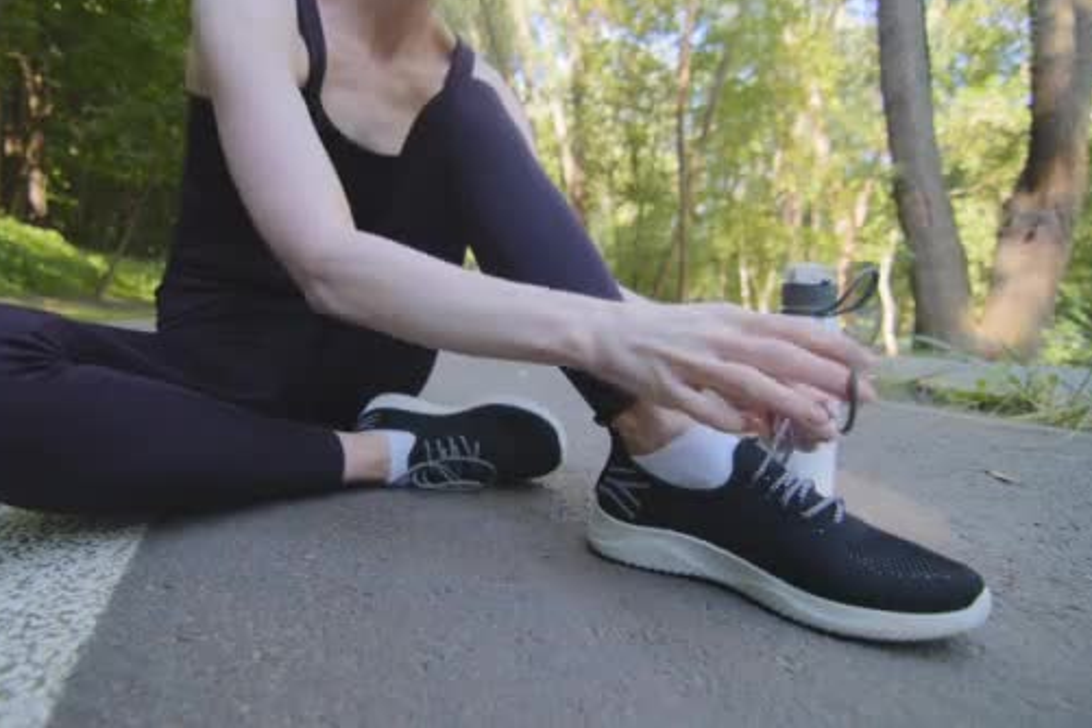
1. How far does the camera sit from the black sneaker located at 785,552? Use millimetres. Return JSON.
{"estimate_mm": 551}
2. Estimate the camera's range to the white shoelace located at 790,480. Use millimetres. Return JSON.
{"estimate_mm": 587}
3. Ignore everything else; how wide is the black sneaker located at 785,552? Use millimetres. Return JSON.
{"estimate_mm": 85}
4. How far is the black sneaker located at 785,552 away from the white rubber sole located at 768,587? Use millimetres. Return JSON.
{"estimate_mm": 26}
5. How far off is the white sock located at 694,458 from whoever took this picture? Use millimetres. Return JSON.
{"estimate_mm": 591}
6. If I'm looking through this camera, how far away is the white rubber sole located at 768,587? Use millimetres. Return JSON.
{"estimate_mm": 556}
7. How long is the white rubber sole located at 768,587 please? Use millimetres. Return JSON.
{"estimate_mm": 273}
